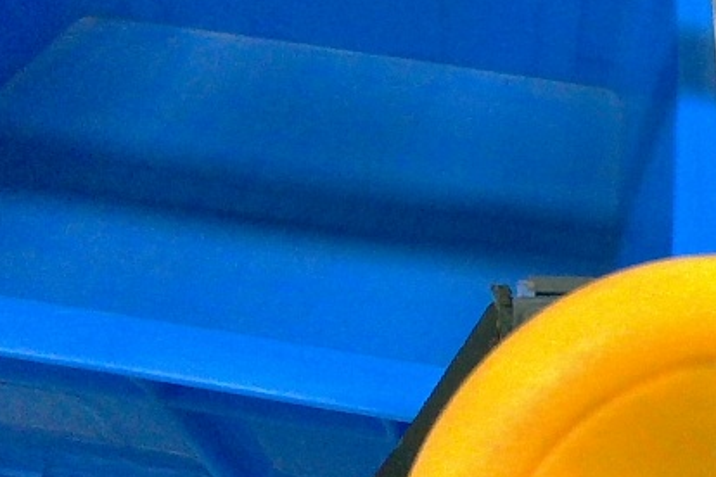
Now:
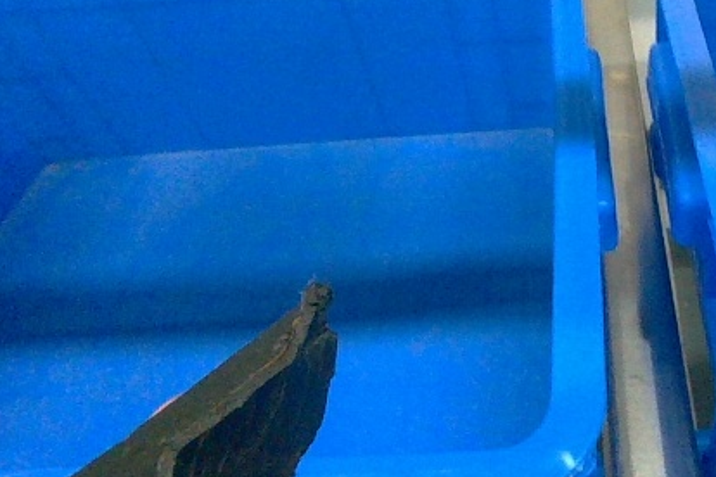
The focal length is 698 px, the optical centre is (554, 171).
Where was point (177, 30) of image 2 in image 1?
out of view
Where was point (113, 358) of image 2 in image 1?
[126, 226]
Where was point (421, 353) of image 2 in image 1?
[450, 287]
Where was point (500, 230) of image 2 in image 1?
[547, 181]
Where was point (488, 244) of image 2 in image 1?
[533, 192]
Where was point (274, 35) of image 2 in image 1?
out of view
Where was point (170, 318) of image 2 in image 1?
[191, 199]
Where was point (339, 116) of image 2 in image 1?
[400, 31]
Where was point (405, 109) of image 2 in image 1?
[469, 38]
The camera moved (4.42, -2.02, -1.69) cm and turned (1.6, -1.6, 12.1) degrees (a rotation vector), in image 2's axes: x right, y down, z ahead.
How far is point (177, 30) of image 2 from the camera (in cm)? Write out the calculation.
Same point in image 1: out of view, so can't triangulate
Depth ≈ 43.5 cm
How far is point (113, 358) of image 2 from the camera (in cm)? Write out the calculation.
Same point in image 1: (126, 226)
Lens distortion: small
Without the rotation = (126, 226) rotated by (-1.6, 1.6, -12.1) degrees = (173, 330)
Disparity in x = 173 − 113 = 60 px
Pixels from centre = 173 − 554 = -381 px
Depth = (focal length × move right − pixels from centre × move ahead) / disparity = (698 × 4.42 − (-381) × (-1.69)) / 60 = (3085.16 − 643.89) / 60 = 2441.27 / 60 = 40.7 cm
